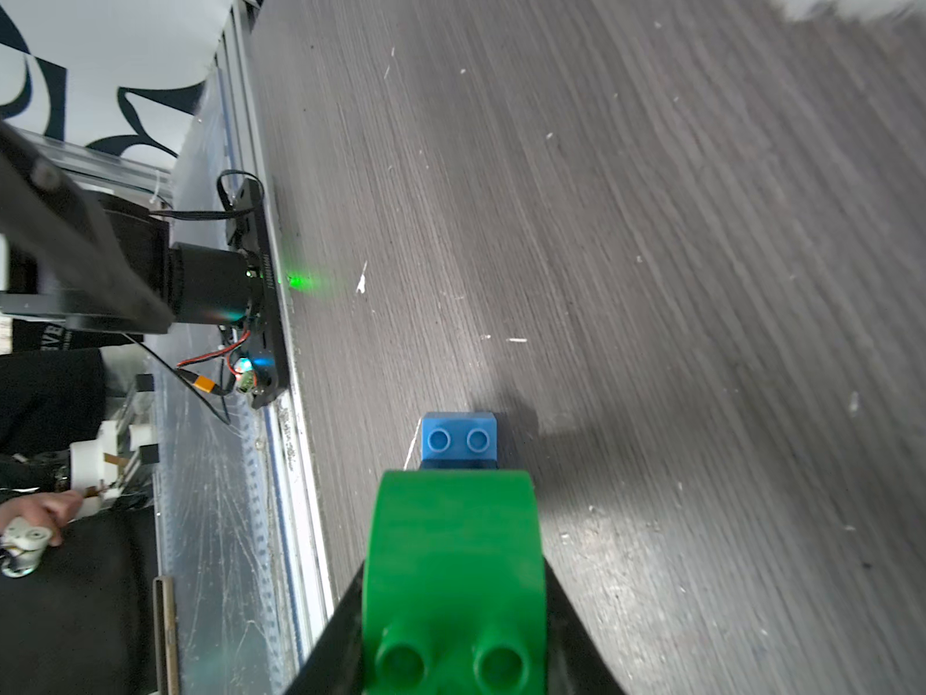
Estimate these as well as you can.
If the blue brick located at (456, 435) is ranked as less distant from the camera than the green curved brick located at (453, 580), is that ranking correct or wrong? Wrong.
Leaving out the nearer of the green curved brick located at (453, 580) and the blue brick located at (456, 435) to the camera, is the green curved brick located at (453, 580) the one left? No.
